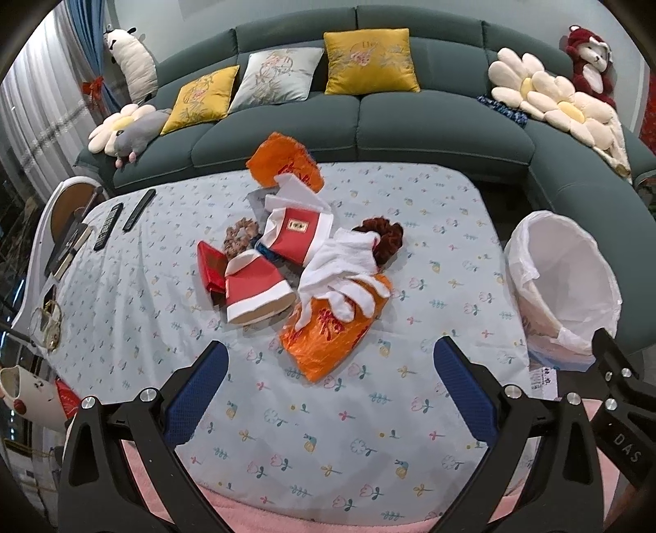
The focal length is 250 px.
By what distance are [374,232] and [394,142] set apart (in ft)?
1.909

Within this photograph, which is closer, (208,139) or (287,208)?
(287,208)

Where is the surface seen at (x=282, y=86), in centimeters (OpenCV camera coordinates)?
(-20.8, -80.4, 90.7)

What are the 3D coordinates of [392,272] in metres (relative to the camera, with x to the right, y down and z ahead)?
(0.085, 0.008, 0.328)

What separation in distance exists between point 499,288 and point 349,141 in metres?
0.711

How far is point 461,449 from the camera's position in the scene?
183mm

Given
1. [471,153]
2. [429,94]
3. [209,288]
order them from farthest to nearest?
[429,94]
[471,153]
[209,288]

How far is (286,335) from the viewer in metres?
0.269

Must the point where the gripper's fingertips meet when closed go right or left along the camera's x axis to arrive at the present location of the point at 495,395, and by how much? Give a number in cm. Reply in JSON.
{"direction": "right", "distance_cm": 5.7}

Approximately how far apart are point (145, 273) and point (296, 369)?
1.144ft

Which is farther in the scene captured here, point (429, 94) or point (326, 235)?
point (429, 94)

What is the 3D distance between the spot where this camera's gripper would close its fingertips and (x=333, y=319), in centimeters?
13.7

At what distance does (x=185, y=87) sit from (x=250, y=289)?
152.7 cm

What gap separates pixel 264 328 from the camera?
11.82 inches

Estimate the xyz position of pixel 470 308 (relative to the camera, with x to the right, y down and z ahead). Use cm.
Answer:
(17.7, 5.3, 27.9)

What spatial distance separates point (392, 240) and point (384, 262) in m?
0.031

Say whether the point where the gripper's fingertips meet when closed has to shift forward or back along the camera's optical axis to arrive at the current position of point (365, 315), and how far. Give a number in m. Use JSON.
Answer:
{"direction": "forward", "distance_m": 0.133}

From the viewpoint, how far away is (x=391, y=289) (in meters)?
0.311

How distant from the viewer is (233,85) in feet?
3.491

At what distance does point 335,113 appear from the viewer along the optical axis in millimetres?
825

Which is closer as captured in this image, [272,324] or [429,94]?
[272,324]

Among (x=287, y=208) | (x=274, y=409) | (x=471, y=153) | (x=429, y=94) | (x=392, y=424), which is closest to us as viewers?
(x=392, y=424)

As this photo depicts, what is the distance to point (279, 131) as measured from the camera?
2.723ft

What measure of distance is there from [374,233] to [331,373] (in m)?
0.179

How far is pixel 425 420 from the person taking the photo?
0.212m

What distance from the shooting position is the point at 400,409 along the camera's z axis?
0.224 meters

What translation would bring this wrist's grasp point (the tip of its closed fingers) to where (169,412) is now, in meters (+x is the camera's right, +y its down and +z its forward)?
(-0.052, 0.013, -0.071)
